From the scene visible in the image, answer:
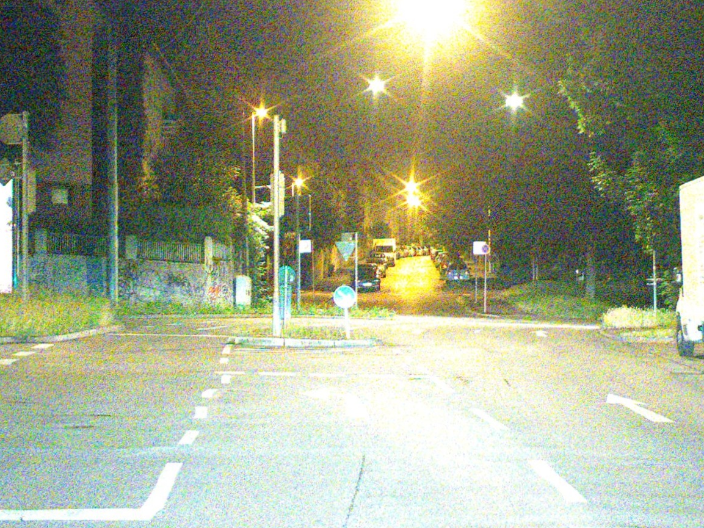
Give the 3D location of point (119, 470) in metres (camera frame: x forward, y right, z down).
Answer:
(15.66, -1.73, 1.53)

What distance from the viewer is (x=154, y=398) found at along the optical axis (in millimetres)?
23657

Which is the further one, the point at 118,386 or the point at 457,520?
the point at 118,386

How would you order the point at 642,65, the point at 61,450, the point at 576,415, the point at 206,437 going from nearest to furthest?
the point at 61,450 → the point at 206,437 → the point at 576,415 → the point at 642,65

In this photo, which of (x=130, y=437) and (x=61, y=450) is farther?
(x=130, y=437)

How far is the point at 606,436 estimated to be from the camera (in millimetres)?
19313

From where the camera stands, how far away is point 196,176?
76.4 metres

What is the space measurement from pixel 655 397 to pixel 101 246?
147ft

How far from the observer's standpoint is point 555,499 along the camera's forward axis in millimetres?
14107

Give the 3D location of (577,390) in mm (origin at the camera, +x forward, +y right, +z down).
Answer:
(26686, 2881, 1611)

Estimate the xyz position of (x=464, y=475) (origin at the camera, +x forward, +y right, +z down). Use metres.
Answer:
(15.72, 0.85, 1.58)

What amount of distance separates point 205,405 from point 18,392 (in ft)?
9.92

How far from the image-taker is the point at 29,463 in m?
16.0

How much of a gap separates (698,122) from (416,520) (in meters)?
30.6

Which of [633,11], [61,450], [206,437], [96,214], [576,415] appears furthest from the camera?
[96,214]

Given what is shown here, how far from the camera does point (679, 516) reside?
514 inches

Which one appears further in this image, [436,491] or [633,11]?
[633,11]

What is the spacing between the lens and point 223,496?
46.1ft

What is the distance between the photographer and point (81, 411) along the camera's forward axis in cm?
2166

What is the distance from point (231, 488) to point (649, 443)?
17.6ft

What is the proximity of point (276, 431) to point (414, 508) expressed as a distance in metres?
6.01

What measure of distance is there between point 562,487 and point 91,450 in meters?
4.34

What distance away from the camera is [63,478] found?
15.1 metres
